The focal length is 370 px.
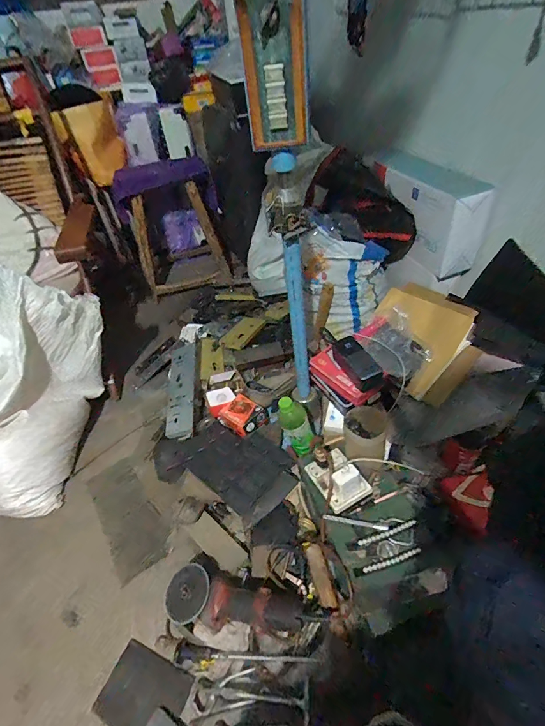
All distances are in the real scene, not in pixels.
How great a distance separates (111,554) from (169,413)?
1.155 feet

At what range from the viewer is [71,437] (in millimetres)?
944

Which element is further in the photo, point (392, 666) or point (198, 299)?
point (198, 299)

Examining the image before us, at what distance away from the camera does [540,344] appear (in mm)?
685

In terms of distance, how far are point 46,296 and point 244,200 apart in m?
0.78

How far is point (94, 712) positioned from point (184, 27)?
5.885 ft

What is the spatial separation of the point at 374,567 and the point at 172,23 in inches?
65.45

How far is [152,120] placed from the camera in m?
1.23

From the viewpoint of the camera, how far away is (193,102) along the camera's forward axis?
123.0 cm

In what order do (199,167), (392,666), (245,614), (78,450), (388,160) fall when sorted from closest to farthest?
1. (392,666)
2. (245,614)
3. (388,160)
4. (78,450)
5. (199,167)

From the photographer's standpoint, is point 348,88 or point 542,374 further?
point 348,88

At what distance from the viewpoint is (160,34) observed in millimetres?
1262

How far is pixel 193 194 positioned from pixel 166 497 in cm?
95.2

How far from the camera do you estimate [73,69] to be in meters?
1.26

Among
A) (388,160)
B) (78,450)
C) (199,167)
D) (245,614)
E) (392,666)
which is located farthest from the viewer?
(199,167)

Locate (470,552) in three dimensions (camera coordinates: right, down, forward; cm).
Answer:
(30.0, 28.8, 56.2)

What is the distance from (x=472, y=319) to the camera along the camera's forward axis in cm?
72.4

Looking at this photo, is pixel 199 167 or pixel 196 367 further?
pixel 199 167

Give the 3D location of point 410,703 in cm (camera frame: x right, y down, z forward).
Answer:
(19.2, 47.2, 51.5)

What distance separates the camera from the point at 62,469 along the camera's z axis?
90.5 cm

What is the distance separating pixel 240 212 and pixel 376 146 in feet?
2.12

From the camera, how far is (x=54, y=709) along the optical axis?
59.9 cm

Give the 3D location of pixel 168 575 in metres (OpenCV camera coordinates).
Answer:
(-0.207, 0.424, 0.739)
